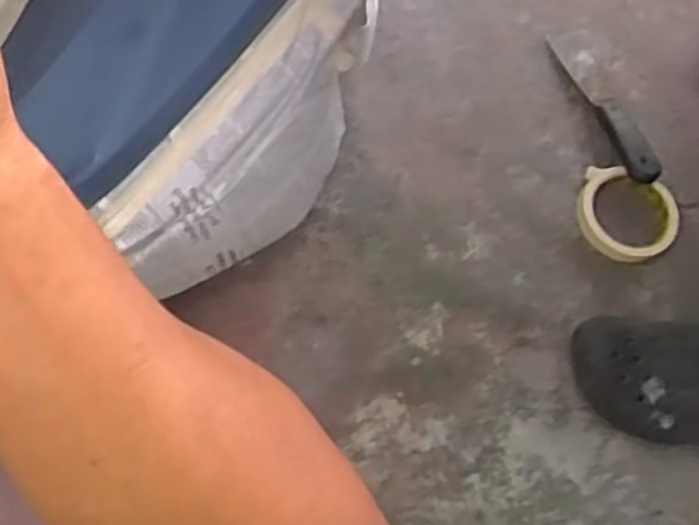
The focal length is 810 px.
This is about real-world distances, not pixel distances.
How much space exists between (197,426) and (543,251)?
632 millimetres

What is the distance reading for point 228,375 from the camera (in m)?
0.288

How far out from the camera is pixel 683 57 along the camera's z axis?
37.11 inches

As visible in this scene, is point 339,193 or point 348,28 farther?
point 339,193

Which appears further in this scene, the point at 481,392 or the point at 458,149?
the point at 458,149

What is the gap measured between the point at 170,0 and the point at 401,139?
351 millimetres

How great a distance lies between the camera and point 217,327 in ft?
2.578

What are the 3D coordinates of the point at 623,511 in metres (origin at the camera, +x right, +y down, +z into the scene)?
(0.241, 0.221, 0.779)

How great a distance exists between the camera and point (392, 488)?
762mm

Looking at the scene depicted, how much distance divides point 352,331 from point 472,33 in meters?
0.373

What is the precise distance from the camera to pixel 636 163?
874 millimetres

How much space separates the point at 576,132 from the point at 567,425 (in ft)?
1.011

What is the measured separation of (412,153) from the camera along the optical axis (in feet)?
2.835

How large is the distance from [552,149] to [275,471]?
0.670 metres

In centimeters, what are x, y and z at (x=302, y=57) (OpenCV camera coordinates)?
(-4.0, -17.0, 66.0)

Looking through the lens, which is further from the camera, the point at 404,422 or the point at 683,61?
the point at 683,61

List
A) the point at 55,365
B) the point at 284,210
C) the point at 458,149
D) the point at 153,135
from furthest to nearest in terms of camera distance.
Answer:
the point at 458,149 → the point at 284,210 → the point at 153,135 → the point at 55,365

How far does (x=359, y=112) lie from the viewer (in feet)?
2.876

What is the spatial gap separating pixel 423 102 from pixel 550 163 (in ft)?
0.498

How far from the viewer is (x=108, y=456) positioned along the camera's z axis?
25.4cm

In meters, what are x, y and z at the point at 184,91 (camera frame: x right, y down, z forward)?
(-0.127, -0.131, 0.601)

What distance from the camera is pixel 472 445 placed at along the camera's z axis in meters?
0.782

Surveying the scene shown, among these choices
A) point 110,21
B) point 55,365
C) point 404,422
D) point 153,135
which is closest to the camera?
point 55,365
